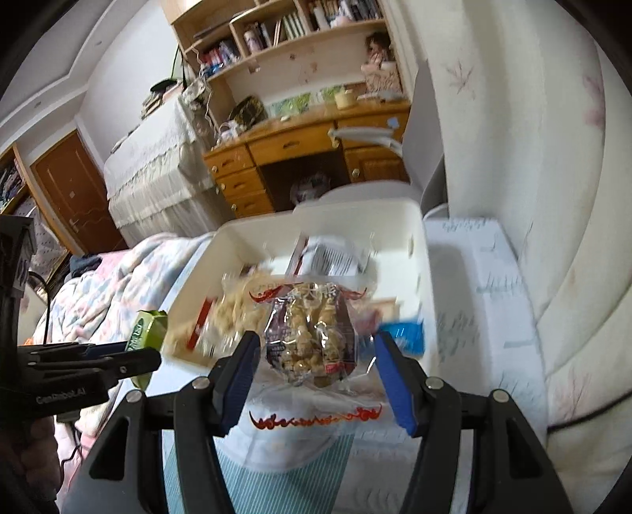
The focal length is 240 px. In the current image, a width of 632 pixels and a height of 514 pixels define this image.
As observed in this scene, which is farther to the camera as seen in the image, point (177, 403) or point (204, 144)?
point (204, 144)

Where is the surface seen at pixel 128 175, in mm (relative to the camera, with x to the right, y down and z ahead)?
(-1604, -821, 1464)

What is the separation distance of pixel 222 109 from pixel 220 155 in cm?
44.0

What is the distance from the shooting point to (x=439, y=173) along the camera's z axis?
397 millimetres

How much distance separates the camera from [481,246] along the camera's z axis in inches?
11.95

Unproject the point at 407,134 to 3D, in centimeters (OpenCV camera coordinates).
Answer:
(29.5, -45.3, 66.4)

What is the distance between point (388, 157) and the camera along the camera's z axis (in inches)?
38.78

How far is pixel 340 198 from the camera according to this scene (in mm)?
869

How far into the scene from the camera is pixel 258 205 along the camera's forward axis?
1.413 metres

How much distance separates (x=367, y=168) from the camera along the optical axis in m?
1.052

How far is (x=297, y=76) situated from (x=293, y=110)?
34.2 cm

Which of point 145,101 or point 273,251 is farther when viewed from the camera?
point 145,101

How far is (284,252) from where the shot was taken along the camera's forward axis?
398 millimetres

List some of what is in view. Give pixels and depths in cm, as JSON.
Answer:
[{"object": "white box", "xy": [395, 222], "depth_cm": 30.7}]

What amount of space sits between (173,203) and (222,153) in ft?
1.829

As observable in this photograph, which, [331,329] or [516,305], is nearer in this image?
[331,329]

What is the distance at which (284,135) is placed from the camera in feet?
3.391

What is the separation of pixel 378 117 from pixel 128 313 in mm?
1237
